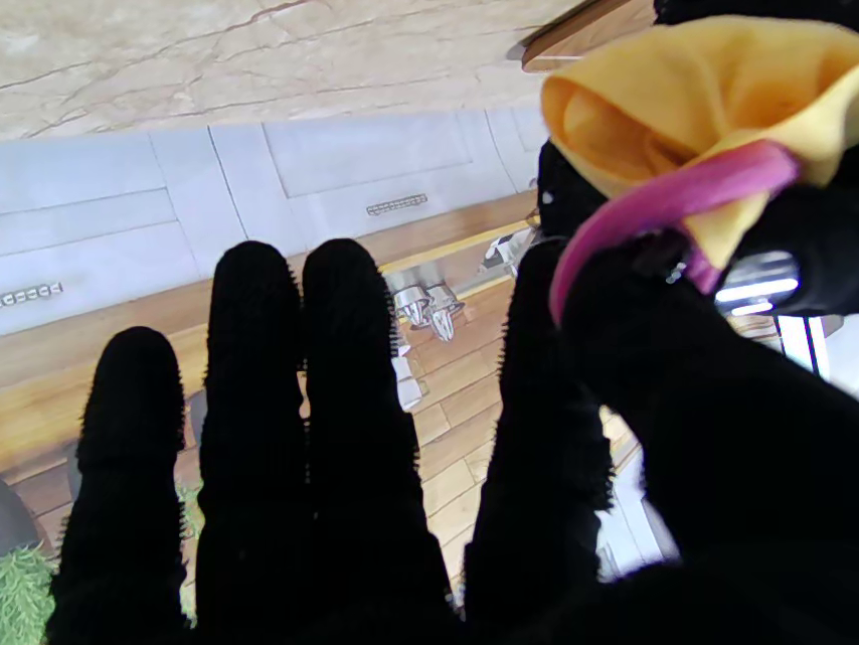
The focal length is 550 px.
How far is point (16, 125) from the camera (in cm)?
32.5
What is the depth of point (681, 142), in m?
0.090
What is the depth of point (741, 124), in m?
0.088
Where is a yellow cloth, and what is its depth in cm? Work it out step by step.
Location: (710, 84)
Edge pixels: (769, 19), (805, 182)
Apparent size = √((805 - 769)² + (182 - 19)²) = 167 px
Real size ≈ 2.8 cm
Distance from the camera = focal length × real size / apparent size = 550 × 2.8 / 167 = 9.2 cm
